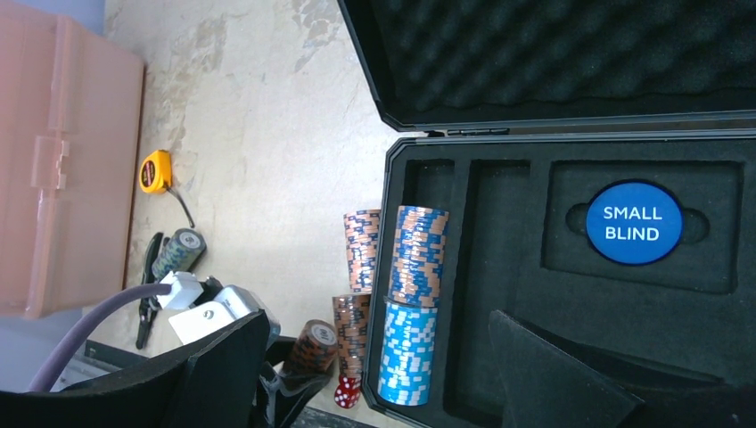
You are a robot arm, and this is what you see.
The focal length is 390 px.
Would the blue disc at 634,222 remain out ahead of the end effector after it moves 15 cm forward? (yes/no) No.
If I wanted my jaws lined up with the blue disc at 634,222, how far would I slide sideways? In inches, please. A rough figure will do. right: 6
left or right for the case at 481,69 right
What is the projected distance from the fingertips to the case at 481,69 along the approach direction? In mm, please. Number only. 167
